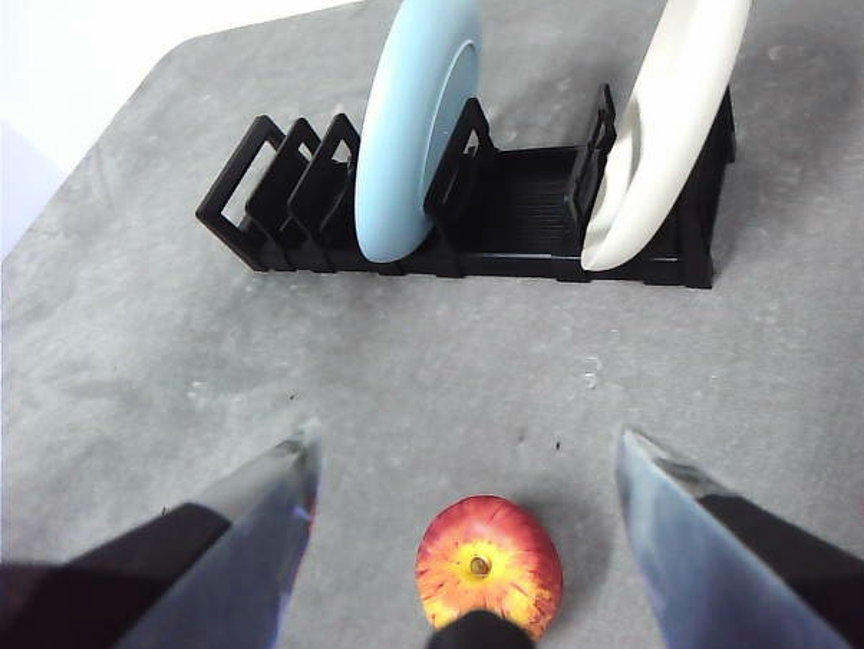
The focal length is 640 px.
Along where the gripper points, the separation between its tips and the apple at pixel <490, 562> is 0.126 m.
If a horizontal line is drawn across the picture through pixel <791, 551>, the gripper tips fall above it.
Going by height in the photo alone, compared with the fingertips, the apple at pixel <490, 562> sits lower.
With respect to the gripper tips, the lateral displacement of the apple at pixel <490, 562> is 0.009 m right.
